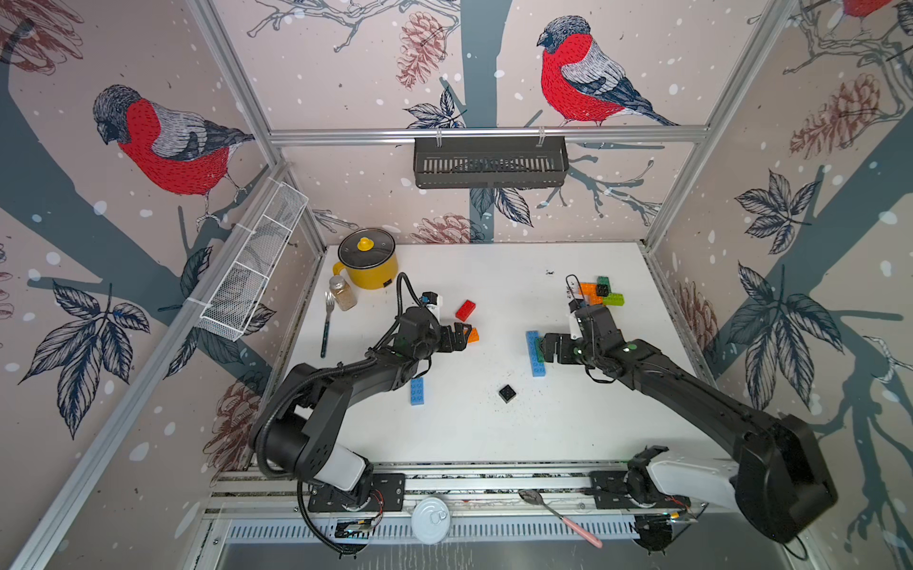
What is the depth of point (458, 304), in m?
1.05
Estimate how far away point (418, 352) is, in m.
0.75
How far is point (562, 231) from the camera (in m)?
1.23
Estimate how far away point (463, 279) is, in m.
1.14
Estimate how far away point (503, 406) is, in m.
0.87
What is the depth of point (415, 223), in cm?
121.4
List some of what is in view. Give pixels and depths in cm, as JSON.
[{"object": "blue lego brick", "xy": [530, 336], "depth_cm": 97.7}, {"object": "black small lego brick", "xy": [506, 393], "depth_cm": 87.0}, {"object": "lime green lego brick", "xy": [613, 299], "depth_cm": 103.3}, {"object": "small glass jar", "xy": [344, 298], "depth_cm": 102.0}, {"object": "yellow pot with lid", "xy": [366, 257], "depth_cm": 111.1}, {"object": "teal handled spoon", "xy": [329, 300], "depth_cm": 107.4}]
